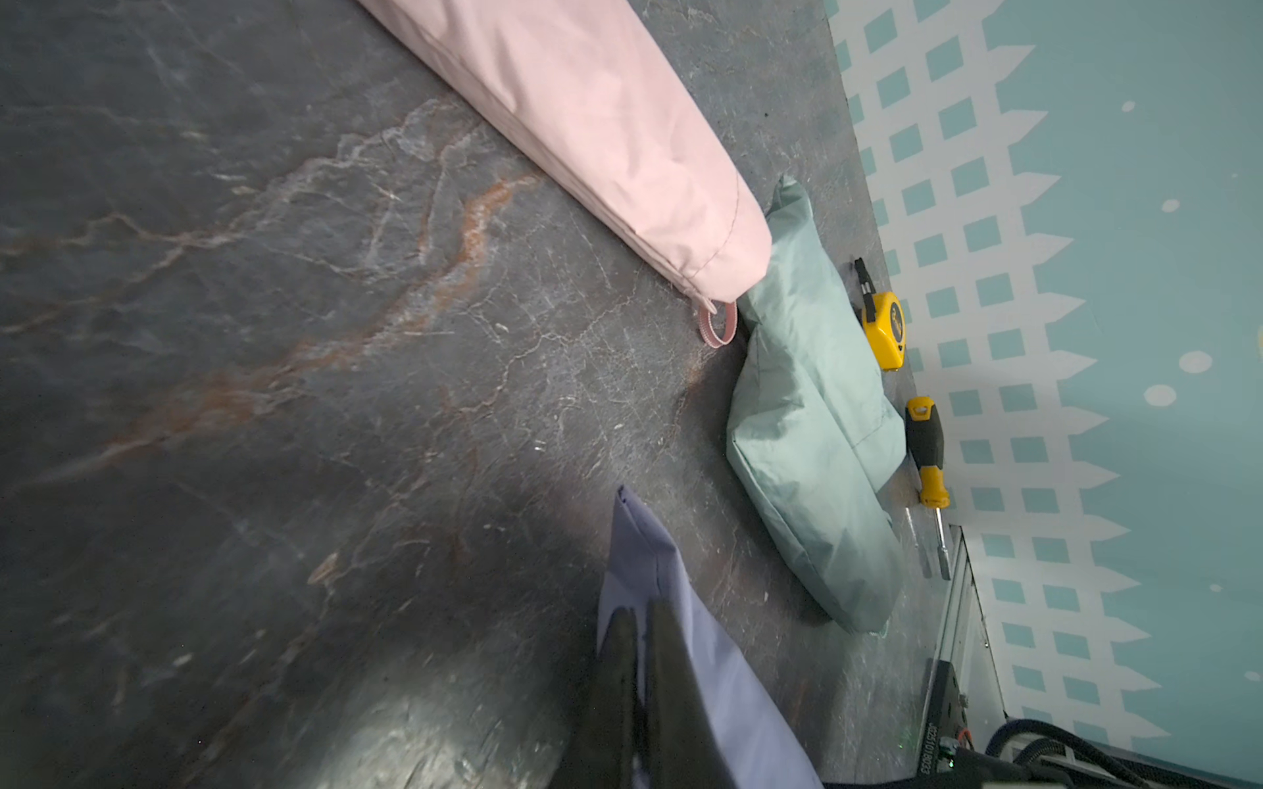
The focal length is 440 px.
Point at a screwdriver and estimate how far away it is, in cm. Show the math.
Position in the image: (923, 429)
Edge pixels: (919, 396), (945, 579)
Span in pixels = √((945 − 919)² + (579 − 396)²) = 185 px
Actual span ≈ 18.5 cm
Distance from the camera = focal length × actual span ÷ span in pixels = 440 × 18.5 ÷ 185 = 44.0 cm
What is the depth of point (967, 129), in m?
0.48
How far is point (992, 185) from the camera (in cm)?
48.0
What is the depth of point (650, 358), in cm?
18.8
